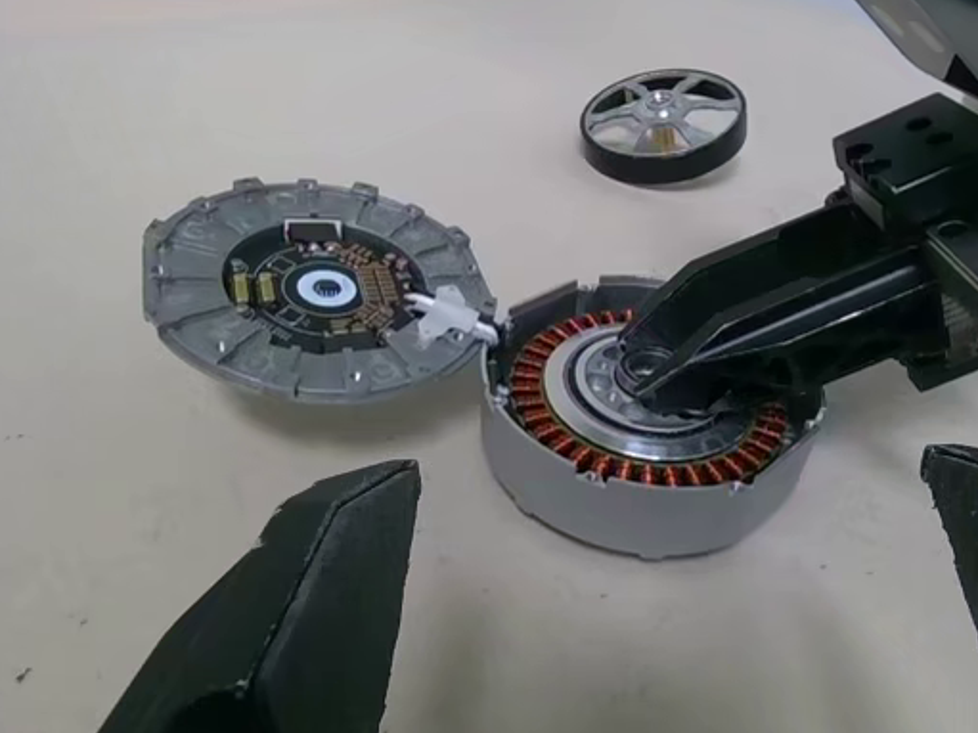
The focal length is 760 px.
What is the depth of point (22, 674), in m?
0.146
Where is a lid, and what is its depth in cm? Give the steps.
Pixel: (307, 291)
Endpoints: (144, 285), (493, 297)
Apparent size = sqrt((493 - 144)^2 + (297 - 285)^2) = 349 px
Physical size: about 7.9 cm
Distance = focal length * physical size / apparent size = 760 * 7.9 / 349 = 17.2 cm
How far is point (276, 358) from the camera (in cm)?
16.7
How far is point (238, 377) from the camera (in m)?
0.163
